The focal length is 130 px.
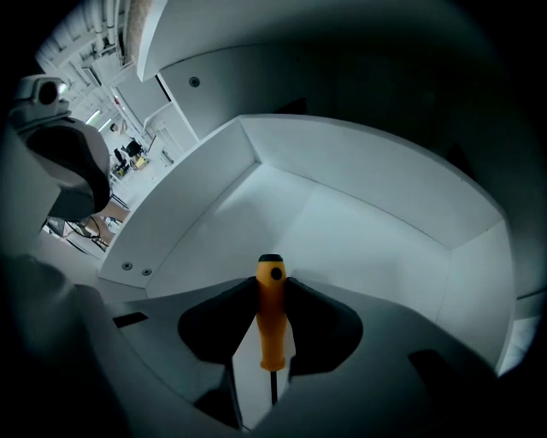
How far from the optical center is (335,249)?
12.2 centimetres

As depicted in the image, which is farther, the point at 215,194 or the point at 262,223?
the point at 215,194

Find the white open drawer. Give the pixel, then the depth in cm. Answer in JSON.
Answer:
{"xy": [358, 231], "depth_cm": 12.3}

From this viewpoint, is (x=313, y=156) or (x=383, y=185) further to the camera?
(x=313, y=156)

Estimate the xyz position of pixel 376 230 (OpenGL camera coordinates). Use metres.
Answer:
(0.112, -0.014, -0.118)

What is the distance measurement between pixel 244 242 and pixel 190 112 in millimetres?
181

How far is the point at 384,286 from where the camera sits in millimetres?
91

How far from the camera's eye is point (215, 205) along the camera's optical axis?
18.7 centimetres

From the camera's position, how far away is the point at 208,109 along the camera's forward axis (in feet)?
0.448

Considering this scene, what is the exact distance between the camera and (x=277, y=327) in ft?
0.309

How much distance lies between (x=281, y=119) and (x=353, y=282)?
0.590ft

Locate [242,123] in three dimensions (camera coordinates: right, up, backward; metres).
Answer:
(-0.044, 0.134, -0.159)

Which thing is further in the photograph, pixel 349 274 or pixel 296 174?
pixel 296 174

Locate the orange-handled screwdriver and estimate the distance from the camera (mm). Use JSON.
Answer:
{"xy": [270, 312], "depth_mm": 94}

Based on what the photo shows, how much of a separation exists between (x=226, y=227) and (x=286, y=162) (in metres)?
0.119

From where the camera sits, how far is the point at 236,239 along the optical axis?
15.3 cm

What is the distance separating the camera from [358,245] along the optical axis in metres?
0.117

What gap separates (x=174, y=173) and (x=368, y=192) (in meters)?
0.220

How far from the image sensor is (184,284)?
0.135 metres
